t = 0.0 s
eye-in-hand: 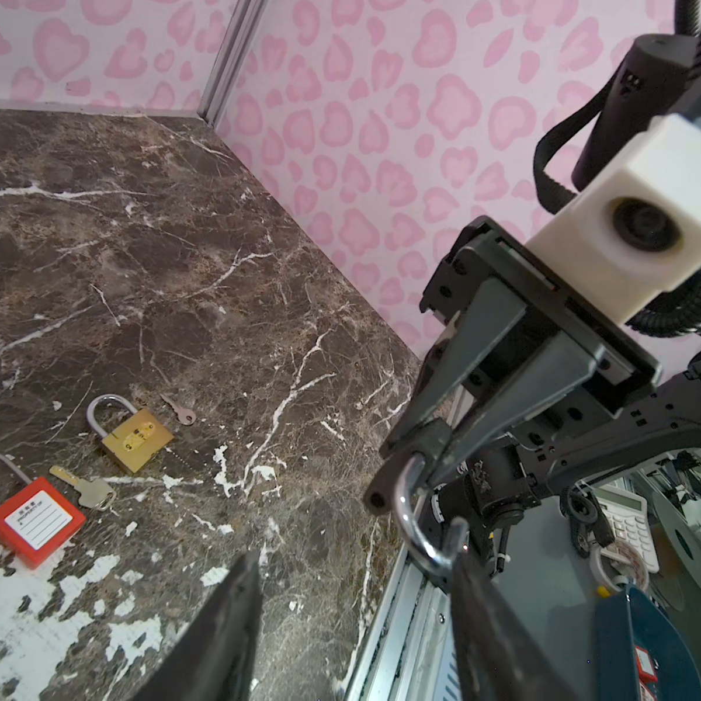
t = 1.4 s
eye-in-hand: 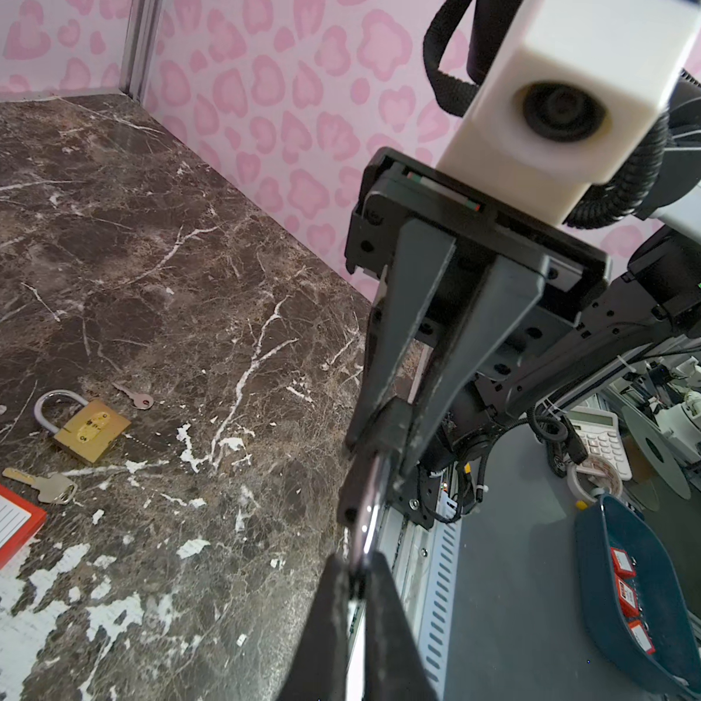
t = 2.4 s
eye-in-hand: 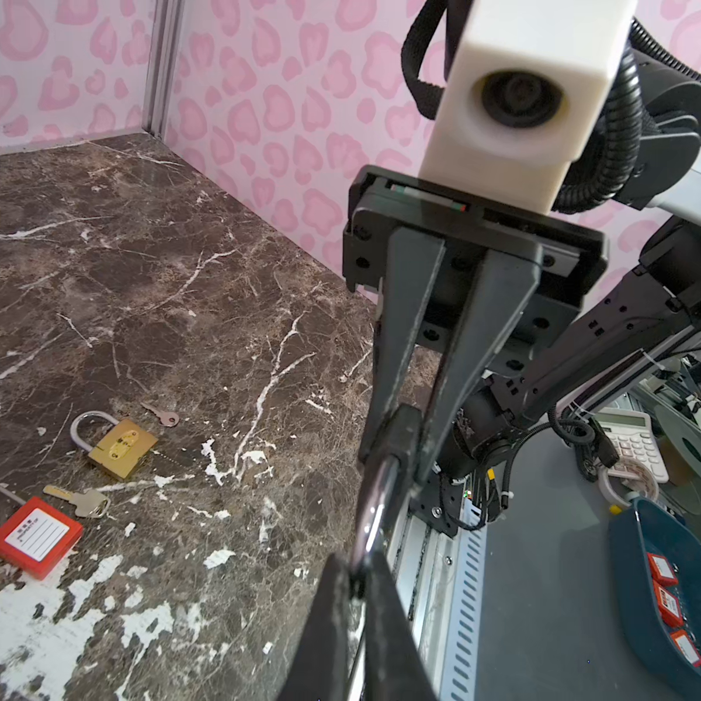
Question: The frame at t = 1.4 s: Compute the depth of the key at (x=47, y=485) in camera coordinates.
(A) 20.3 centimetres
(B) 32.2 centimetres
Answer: (B) 32.2 centimetres

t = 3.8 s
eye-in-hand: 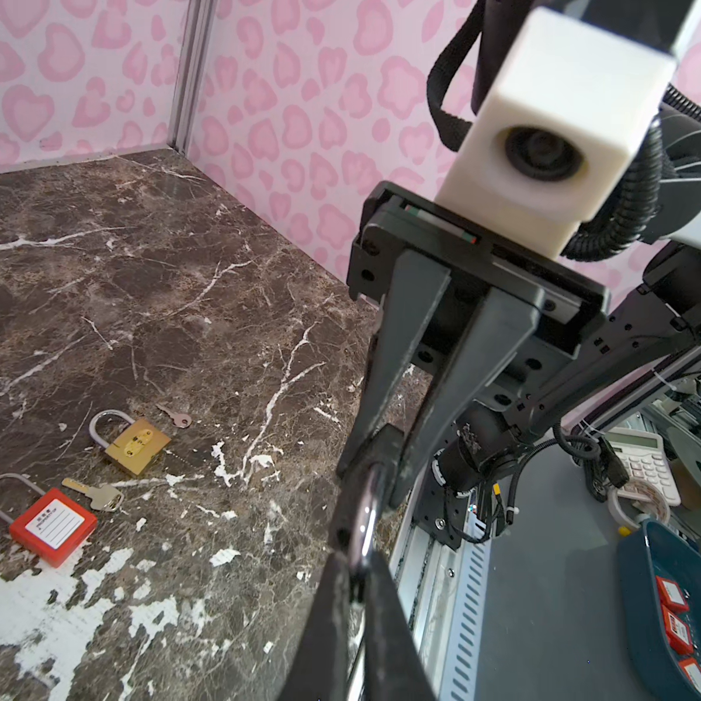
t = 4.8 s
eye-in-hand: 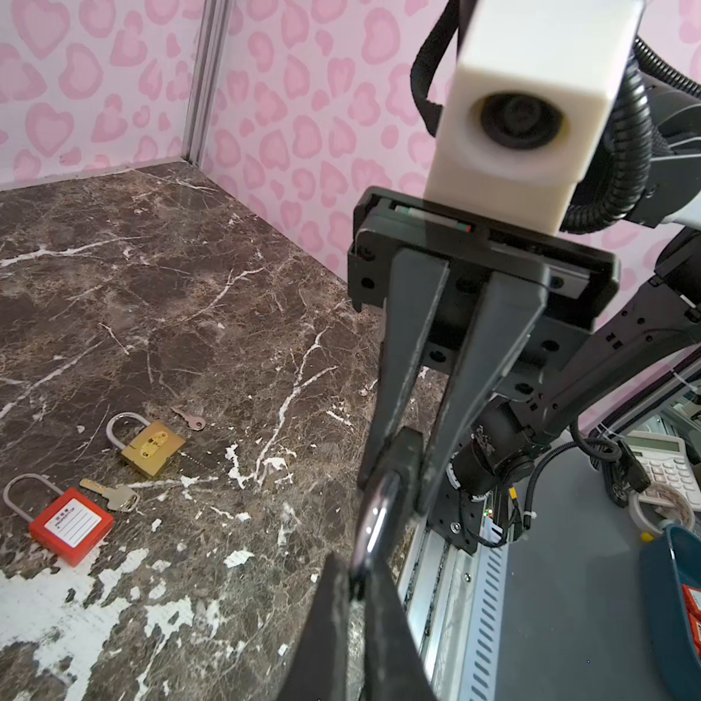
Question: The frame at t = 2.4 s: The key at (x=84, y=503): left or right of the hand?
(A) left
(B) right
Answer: (A) left

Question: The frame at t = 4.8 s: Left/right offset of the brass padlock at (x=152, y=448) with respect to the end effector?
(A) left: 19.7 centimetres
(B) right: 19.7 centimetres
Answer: (A) left: 19.7 centimetres

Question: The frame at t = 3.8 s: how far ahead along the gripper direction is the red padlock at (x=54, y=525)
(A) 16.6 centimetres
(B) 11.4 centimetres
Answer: (A) 16.6 centimetres

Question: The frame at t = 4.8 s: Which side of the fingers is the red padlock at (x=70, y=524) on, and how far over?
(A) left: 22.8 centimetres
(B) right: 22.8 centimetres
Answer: (A) left: 22.8 centimetres

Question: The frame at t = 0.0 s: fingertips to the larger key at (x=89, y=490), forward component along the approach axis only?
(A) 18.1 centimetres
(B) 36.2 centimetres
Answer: (A) 18.1 centimetres

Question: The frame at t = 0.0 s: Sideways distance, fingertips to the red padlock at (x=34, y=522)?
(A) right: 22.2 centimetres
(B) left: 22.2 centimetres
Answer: (B) left: 22.2 centimetres

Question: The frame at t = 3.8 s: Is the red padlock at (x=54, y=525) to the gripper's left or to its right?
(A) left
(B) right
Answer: (A) left

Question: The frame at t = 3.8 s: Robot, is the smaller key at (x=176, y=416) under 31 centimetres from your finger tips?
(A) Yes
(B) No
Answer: (B) No

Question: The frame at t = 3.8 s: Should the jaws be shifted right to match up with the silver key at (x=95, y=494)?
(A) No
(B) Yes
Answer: (A) No

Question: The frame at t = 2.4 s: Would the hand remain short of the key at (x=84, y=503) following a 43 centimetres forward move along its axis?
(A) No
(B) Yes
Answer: (A) No

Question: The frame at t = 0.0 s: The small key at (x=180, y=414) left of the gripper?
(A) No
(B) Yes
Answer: (B) Yes

